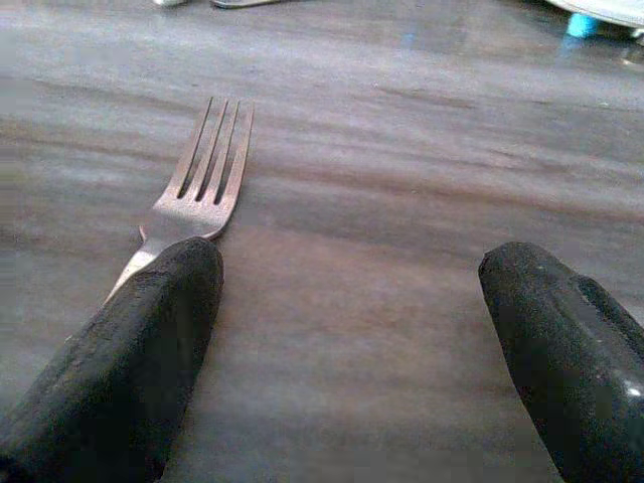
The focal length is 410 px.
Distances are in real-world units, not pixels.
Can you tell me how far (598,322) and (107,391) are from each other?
75 mm

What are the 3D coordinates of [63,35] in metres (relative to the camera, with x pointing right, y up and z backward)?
(-0.136, 0.105, -0.211)

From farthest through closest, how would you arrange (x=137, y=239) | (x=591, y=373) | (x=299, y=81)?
(x=299, y=81) → (x=137, y=239) → (x=591, y=373)

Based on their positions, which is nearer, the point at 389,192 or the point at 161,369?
the point at 161,369

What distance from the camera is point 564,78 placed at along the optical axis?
0.715 feet

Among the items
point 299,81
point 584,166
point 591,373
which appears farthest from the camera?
point 299,81

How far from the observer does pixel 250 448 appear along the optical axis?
0.262 ft

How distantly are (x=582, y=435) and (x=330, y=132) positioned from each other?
0.130 metres

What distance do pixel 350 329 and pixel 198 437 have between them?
0.136ft

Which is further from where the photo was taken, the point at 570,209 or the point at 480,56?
the point at 480,56

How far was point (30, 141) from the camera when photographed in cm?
14.5

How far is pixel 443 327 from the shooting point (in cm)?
10.2

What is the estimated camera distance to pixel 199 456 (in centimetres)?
7.8

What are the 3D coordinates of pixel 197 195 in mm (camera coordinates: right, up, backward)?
(-39, 13, -128)

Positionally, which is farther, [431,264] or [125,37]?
[125,37]

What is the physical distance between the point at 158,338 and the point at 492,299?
70 mm

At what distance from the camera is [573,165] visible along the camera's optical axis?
15.9 centimetres

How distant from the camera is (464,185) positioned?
0.144 meters

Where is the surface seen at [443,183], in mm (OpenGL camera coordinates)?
(44, 19, -144)

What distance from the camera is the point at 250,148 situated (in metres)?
0.151

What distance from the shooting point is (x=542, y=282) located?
75 millimetres
